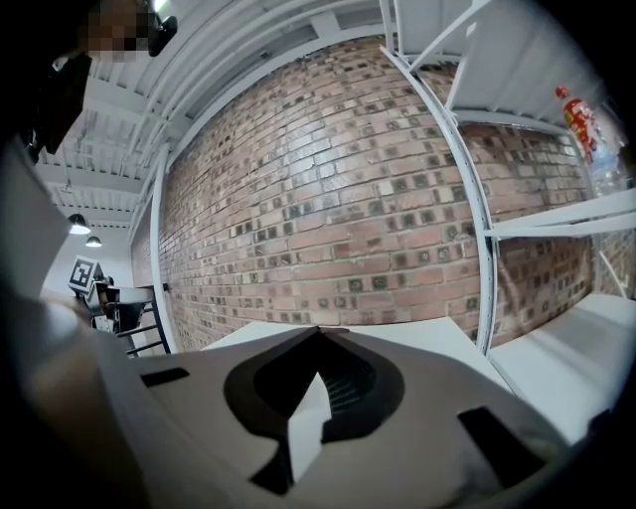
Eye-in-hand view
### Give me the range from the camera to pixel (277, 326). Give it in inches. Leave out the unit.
23.1

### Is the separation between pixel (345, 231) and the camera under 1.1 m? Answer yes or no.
Yes

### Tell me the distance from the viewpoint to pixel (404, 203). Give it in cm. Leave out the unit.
43.0

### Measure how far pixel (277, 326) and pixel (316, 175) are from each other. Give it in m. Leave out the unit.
0.637

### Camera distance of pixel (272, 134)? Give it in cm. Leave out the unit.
62.1

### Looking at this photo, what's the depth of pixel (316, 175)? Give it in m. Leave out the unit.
0.540

